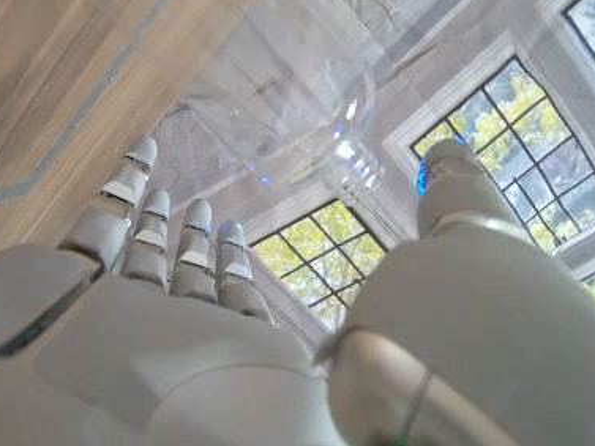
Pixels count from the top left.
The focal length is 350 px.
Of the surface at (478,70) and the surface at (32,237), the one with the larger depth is the surface at (478,70).
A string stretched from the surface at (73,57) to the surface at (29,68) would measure 4 cm.
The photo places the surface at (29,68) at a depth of 17 cm.
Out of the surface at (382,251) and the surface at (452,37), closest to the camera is the surface at (452,37).
